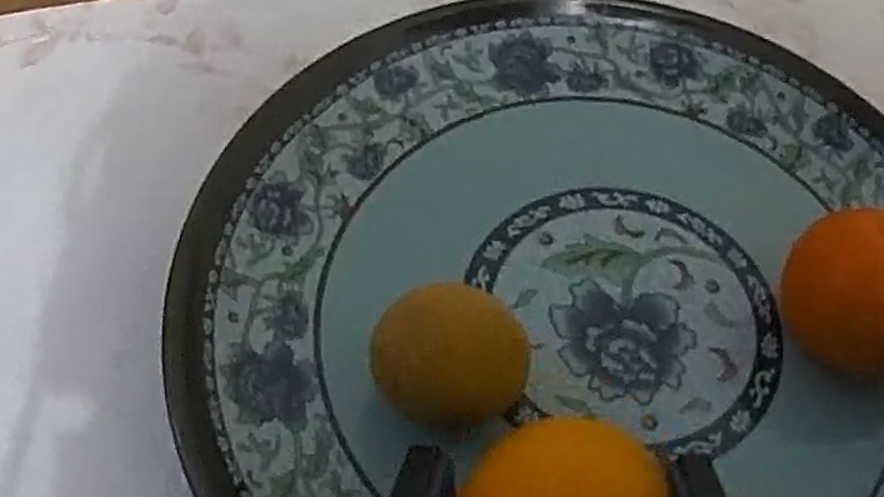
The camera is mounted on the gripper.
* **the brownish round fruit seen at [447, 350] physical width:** 0.026m
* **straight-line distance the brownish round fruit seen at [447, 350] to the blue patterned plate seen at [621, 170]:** 0.074m
